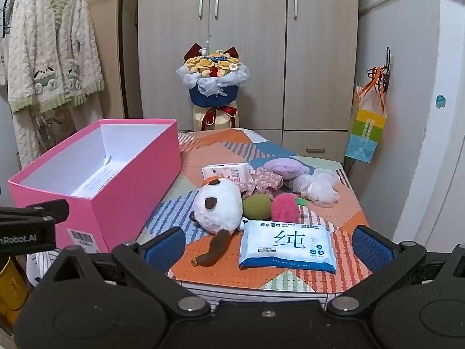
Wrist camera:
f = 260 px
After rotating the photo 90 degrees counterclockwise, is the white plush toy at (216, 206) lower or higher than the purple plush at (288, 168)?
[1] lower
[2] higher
[1]
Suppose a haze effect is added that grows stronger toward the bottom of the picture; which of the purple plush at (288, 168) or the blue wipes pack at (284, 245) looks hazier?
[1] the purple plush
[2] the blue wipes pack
[2]
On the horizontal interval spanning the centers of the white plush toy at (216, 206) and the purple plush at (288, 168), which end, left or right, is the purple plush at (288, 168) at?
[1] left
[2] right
[2]
